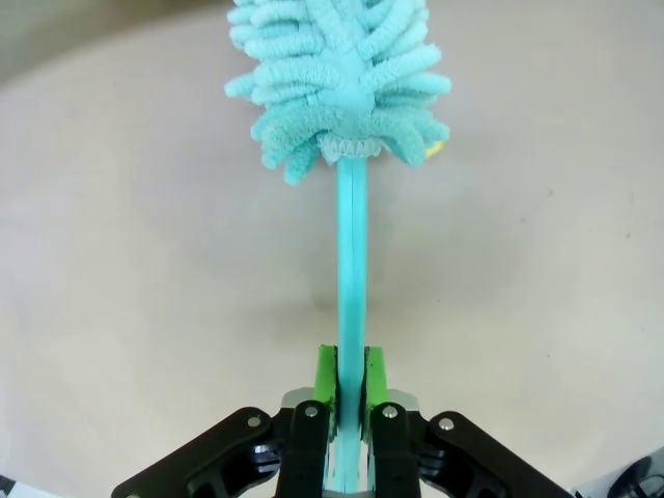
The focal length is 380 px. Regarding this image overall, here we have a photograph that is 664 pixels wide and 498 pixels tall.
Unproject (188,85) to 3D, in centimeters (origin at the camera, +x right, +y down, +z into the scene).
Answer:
(-7.8, -10.0, 19.3)

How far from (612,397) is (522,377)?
0.09 meters

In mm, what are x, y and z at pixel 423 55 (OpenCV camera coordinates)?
(33, -68, 110)

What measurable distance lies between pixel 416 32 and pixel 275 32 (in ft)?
0.17

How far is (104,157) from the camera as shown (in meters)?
0.21

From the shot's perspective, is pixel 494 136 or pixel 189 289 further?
pixel 189 289

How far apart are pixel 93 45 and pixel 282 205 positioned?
175 millimetres

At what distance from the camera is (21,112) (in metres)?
0.21

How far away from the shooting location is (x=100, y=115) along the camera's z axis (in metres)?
0.20

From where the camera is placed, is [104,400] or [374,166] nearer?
[374,166]

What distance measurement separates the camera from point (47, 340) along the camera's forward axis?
25.7 cm

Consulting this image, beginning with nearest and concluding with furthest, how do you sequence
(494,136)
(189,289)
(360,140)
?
(360,140) < (494,136) < (189,289)

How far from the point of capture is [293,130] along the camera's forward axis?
0.12 m

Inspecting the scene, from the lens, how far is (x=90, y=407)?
0.877ft

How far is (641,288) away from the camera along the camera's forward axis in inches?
7.36

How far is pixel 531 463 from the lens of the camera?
8.93 inches

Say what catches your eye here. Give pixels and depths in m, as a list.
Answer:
- teal fluffy duster (337, 73): 0.112 m

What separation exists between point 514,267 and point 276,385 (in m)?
0.16
